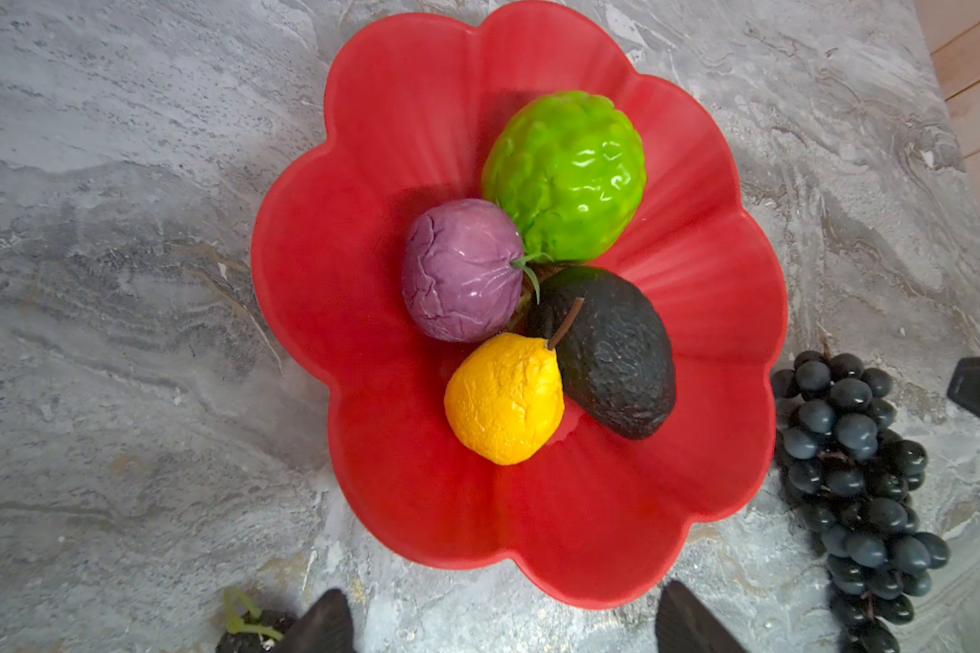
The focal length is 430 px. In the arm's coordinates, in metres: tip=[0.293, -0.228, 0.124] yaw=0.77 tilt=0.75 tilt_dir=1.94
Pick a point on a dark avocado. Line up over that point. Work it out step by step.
Dark avocado: pixel (615, 351)
Going straight down, the gripper lands at: (438, 557)
Offset right in the picture ≈ 0.075 m
Offset up in the picture ≈ 0.074 m
Picture right, in the arm's axes = (cos(yaw), sin(yaw)) = (cos(0.77), sin(0.77)) = (0.718, 0.696)
Picture up, in the arm's axes = (-sin(yaw), cos(yaw)) = (-0.696, 0.718)
Move = offset right × picture right + offset up × picture up = 0.075 × (0.718, 0.696) + 0.074 × (-0.696, 0.718) = (0.002, 0.105) m
New position = tip + move = (0.293, -0.228) + (0.002, 0.105) = (0.295, -0.123) m
Distance to move = √(0.002² + 0.105²) = 0.105 m
Lined up before the move (within 0.02 m)? 0.105 ≥ 0.02, so no
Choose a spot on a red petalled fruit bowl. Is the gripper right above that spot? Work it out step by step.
Red petalled fruit bowl: pixel (589, 513)
Going straight down, the gripper lands at: (438, 557)
Offset right in the picture ≈ 0.076 m
Offset up in the picture ≈ 0.008 m
Picture right, in the arm's axes = (cos(yaw), sin(yaw)) = (cos(0.77), sin(0.77)) = (0.718, 0.696)
Picture up, in the arm's axes = (-sin(yaw), cos(yaw)) = (-0.696, 0.718)
Move = offset right × picture right + offset up × picture up = 0.076 × (0.718, 0.696) + 0.008 × (-0.696, 0.718) = (0.049, 0.059) m
New position = tip + move = (0.293, -0.228) + (0.049, 0.059) = (0.342, -0.169) m
Distance to move = √(0.049² + 0.059²) = 0.077 m
Lined up (within 0.02 m)? 0.077 ≥ 0.02, so no
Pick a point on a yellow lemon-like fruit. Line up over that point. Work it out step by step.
Yellow lemon-like fruit: pixel (504, 404)
Going straight down, the gripper lands at: (438, 557)
Offset right in the picture ≈ 0.025 m
Offset up in the picture ≈ 0.051 m
Picture right, in the arm's axes = (cos(yaw), sin(yaw)) = (cos(0.77), sin(0.77)) = (0.718, 0.696)
Picture up, in the arm's axes = (-sin(yaw), cos(yaw)) = (-0.696, 0.718)
Move = offset right × picture right + offset up × picture up = 0.025 × (0.718, 0.696) + 0.051 × (-0.696, 0.718) = (-0.018, 0.054) m
New position = tip + move = (0.293, -0.228) + (-0.018, 0.054) = (0.275, -0.174) m
Distance to move = √((-0.018)² + 0.054²) = 0.057 m
Lined up before the move (within 0.02 m)? 0.057 ≥ 0.02, so no
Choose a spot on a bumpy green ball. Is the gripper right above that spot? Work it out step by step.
Bumpy green ball: pixel (564, 175)
Going straight down, the gripper lands at: (438, 557)
Offset right in the picture ≈ 0.045 m
Offset up in the picture ≈ 0.139 m
Picture right, in the arm's axes = (cos(yaw), sin(yaw)) = (cos(0.77), sin(0.77)) = (0.718, 0.696)
Picture up, in the arm's axes = (-sin(yaw), cos(yaw)) = (-0.696, 0.718)
Move = offset right × picture right + offset up × picture up = 0.045 × (0.718, 0.696) + 0.139 × (-0.696, 0.718) = (-0.064, 0.131) m
New position = tip + move = (0.293, -0.228) + (-0.064, 0.131) = (0.229, -0.097) m
Distance to move = √((-0.064)² + 0.131²) = 0.146 m
Lined up (within 0.02 m)? 0.146 ≥ 0.02, so no
